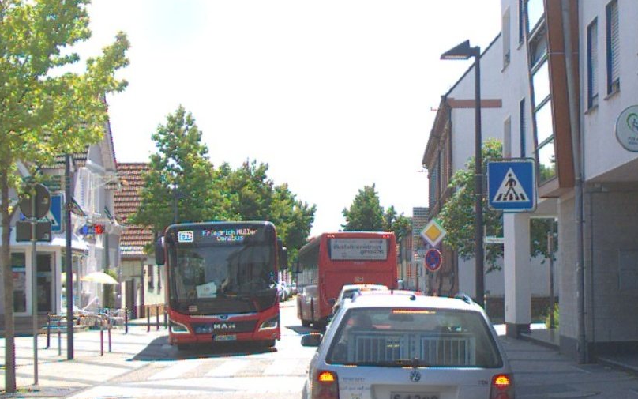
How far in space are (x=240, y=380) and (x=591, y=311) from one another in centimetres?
665

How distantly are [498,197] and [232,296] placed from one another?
1045 cm

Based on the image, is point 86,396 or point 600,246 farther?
point 600,246

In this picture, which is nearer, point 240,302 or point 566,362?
point 566,362

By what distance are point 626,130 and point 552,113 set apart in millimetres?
6506

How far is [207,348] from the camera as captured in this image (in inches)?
1231

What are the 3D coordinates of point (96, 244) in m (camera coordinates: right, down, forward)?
(-9.00, 1.76, 52.70)

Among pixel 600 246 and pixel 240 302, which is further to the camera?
pixel 240 302

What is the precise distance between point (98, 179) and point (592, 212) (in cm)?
3313

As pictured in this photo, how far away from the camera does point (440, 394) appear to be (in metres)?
9.37

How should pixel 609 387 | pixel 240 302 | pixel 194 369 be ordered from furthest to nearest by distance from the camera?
pixel 240 302 → pixel 194 369 → pixel 609 387

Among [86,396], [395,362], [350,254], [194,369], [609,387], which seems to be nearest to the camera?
[395,362]

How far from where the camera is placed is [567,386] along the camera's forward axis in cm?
1820

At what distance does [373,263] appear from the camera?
132 ft

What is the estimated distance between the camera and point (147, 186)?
59219mm

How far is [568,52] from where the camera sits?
2328cm

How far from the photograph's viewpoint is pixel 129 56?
20301 millimetres

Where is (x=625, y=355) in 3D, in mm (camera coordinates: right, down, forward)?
(5406, 2603, 22050)

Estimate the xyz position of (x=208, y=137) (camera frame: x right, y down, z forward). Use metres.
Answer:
(-5.13, -2.70, 60.41)

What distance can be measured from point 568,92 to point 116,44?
8372 mm

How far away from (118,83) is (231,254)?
9.58 meters

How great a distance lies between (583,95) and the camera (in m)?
23.3

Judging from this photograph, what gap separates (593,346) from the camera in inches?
902
